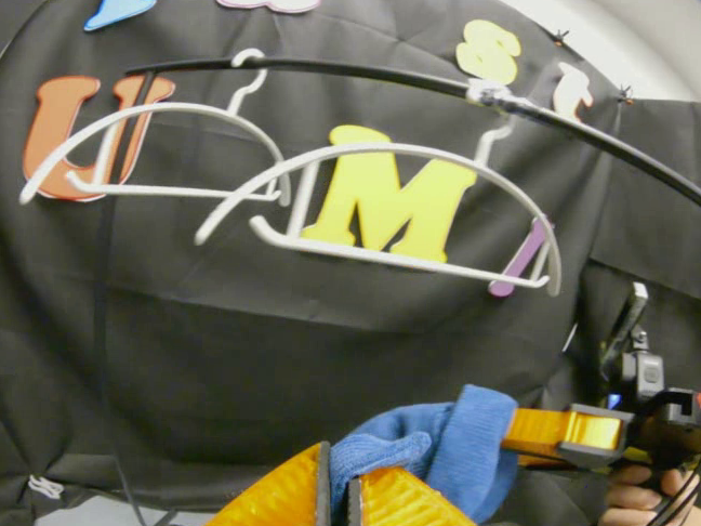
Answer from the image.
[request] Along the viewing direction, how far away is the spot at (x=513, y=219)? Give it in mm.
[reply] 746 millimetres.
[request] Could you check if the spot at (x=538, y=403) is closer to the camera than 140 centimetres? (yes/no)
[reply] Yes.
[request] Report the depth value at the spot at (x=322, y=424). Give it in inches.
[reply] 30.2 inches.
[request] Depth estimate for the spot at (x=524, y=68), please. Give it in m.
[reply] 0.653 metres.
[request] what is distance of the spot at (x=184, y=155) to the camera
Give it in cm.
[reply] 51.3 centimetres.
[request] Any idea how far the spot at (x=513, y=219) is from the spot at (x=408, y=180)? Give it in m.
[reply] 0.298 metres.
